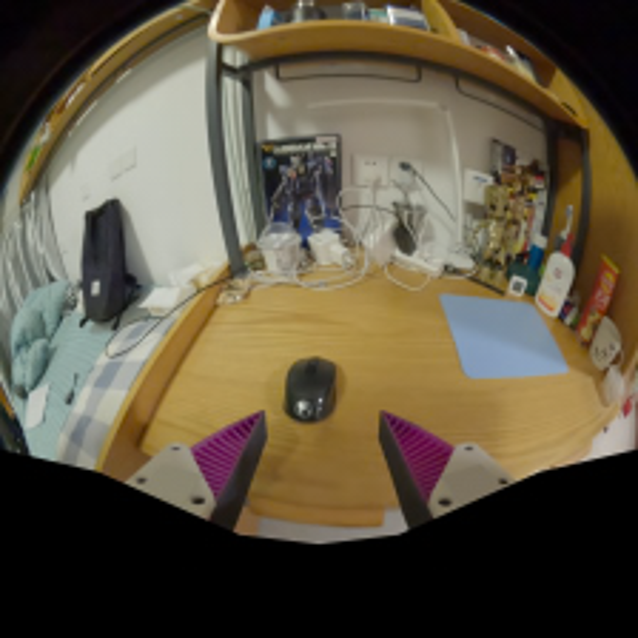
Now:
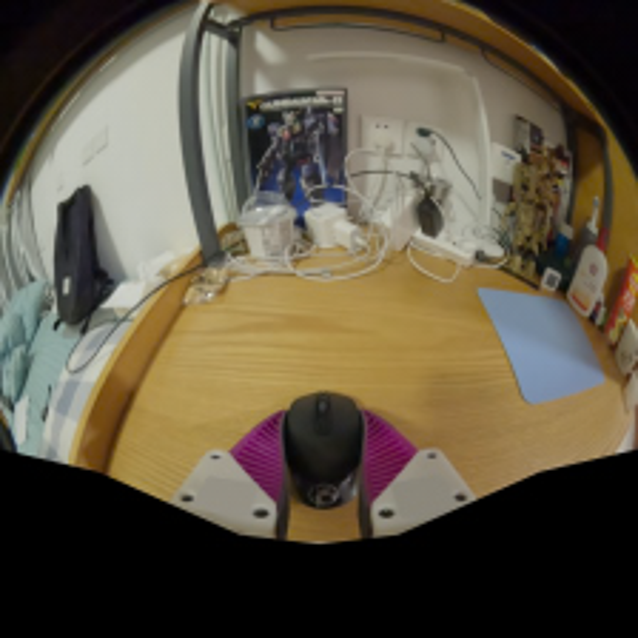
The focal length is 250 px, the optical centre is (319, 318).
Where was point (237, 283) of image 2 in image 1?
[257, 290]
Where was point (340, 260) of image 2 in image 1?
[333, 274]
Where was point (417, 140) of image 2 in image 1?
[398, 174]
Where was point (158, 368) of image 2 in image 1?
[199, 347]
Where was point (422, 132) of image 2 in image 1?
[403, 166]
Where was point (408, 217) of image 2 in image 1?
[387, 240]
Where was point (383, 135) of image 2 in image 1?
[371, 170]
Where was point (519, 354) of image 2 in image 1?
[466, 342]
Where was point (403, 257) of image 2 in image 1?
[382, 272]
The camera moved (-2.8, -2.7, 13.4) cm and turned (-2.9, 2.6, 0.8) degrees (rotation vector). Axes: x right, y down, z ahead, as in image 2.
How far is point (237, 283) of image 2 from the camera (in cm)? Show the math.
In image 1: (257, 290)
Lens distortion: small
Corrected for the turn = (257, 290) rotated by (2.9, -2.6, -0.8) degrees = (244, 278)
Disparity in x = 244 − 237 = 7 px, too small to triangulate
Estimated depth ≈ 36.9 cm
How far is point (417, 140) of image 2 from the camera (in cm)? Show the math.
In image 1: (398, 174)
Lens distortion: too large to triangulate
Estimated depth ≈ 39.1 cm
